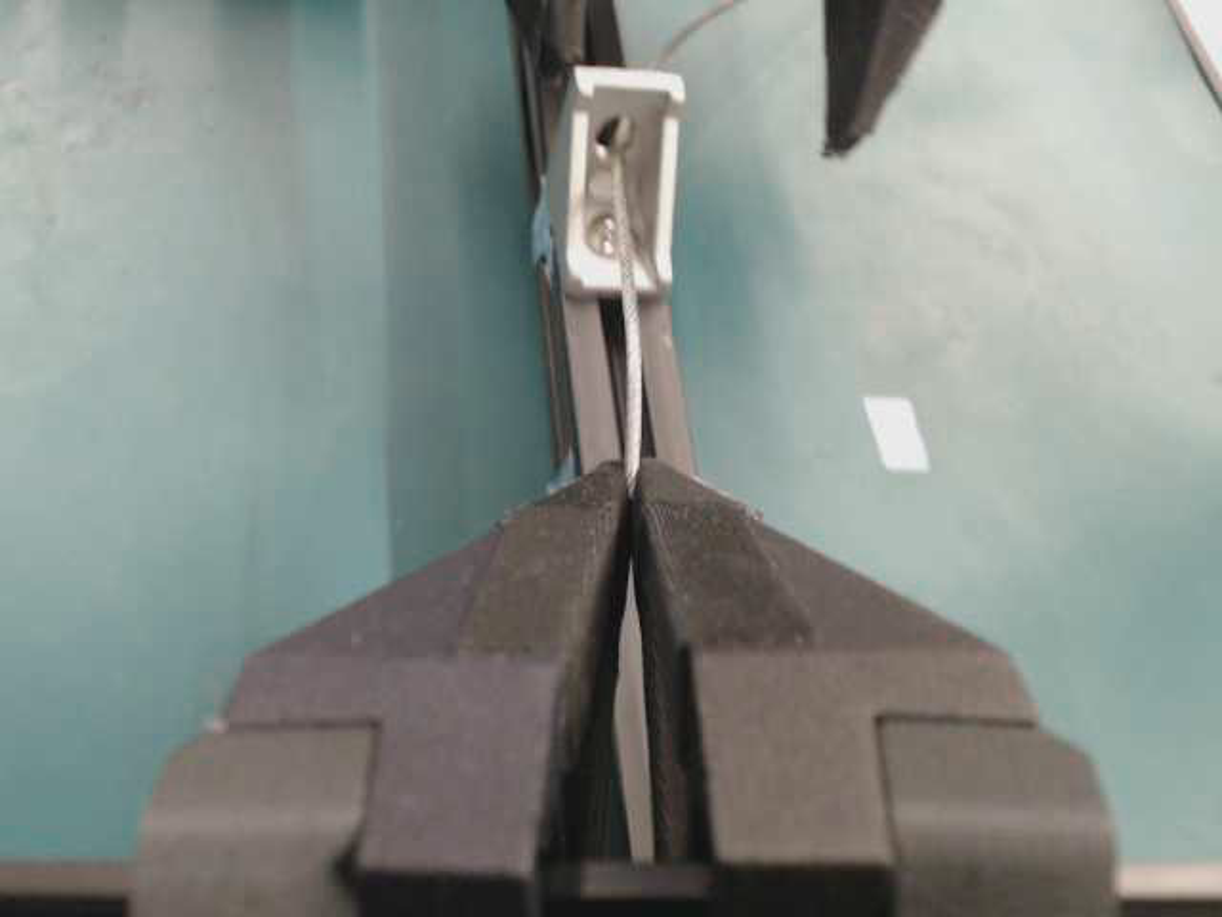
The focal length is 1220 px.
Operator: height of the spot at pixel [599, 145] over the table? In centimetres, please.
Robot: 4.8 cm
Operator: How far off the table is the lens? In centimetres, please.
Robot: 19.7 cm
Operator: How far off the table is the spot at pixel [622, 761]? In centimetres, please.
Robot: 3.7 cm
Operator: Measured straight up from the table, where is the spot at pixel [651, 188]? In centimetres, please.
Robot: 4.6 cm
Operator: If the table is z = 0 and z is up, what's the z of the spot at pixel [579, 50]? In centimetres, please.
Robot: 3.3 cm
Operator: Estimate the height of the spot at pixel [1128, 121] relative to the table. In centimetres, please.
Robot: 0.0 cm
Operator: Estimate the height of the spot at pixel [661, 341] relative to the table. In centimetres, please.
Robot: 3.6 cm
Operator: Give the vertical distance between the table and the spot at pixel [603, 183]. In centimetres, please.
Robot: 4.2 cm
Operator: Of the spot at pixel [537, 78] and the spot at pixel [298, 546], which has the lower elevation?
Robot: the spot at pixel [298, 546]
